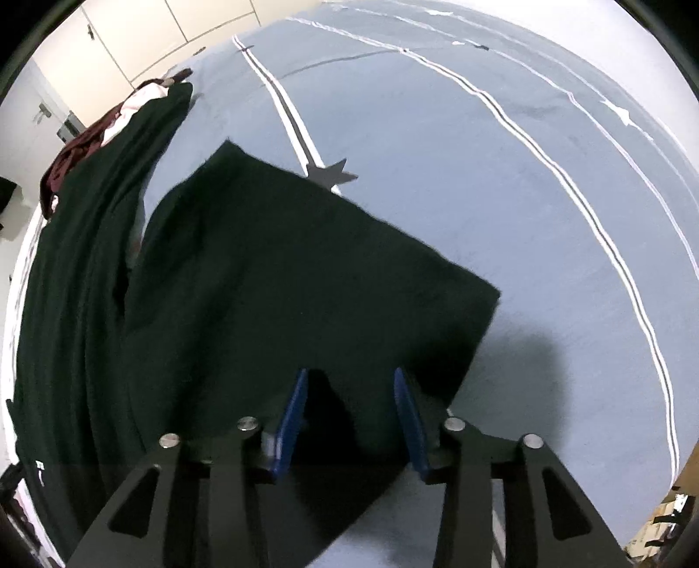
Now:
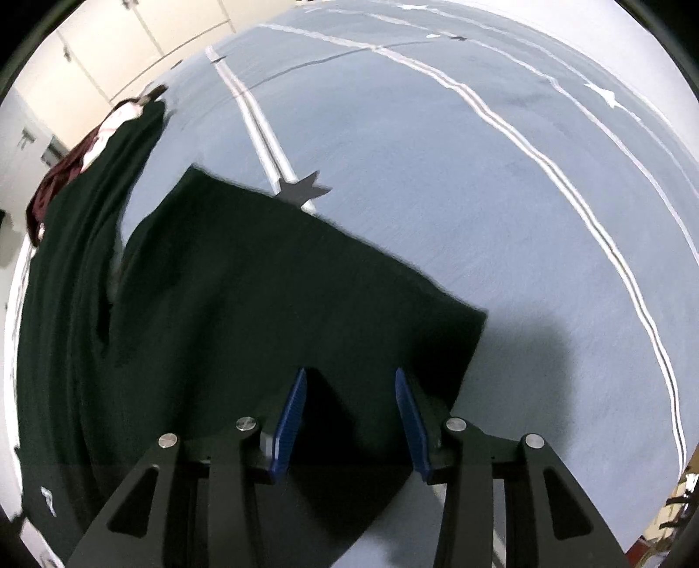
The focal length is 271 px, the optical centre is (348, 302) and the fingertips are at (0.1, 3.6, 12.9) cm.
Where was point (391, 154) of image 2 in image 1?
[414, 150]
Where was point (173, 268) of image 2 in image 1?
[197, 241]
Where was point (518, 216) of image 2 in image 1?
[529, 215]
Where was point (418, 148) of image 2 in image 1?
[440, 147]
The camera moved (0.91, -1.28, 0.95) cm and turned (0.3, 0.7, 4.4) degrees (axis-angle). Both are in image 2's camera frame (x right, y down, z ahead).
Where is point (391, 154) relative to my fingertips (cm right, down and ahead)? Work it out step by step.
Same point in image 1: (414, 150)
Lens distortion: too large to triangulate
Depth ≈ 17.2 cm
Right of the camera ≈ 3.1 cm
Down from the camera ≈ -10.7 cm
From the fingertips = (right, down, depth) − fingertips = (3.1, -10.7, 17.2) − (0.1, 3.6, 12.9) = (3.0, -14.3, 4.3) cm
Is that point where the fingertips would close? no
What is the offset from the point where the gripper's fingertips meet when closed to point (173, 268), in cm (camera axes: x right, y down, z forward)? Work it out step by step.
Same point in image 1: (197, 241)
Lens distortion: too large to triangulate
Depth ≈ 16.0 cm
Right of the camera ≈ -12.3 cm
Down from the camera ≈ -2.4 cm
From the fingertips = (right, down, depth) − fingertips = (-12.3, -2.4, 16.0) − (0.1, 3.6, 12.9) = (-12.4, -6.0, 3.1) cm
Is that point where the fingertips would close? no
